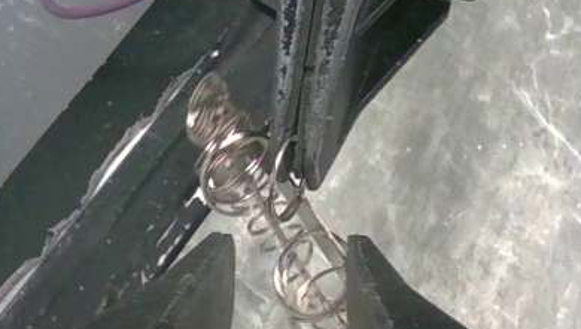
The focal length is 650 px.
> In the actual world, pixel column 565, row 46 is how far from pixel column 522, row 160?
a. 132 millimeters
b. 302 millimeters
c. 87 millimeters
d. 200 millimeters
c
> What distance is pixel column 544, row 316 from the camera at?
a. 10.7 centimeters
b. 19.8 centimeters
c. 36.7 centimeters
c
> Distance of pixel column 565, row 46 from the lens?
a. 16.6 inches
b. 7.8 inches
a
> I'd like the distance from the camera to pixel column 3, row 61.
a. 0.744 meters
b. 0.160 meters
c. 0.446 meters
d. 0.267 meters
c
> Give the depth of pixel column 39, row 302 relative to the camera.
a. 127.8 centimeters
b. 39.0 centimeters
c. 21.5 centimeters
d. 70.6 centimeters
b
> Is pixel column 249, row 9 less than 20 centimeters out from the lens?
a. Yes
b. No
b
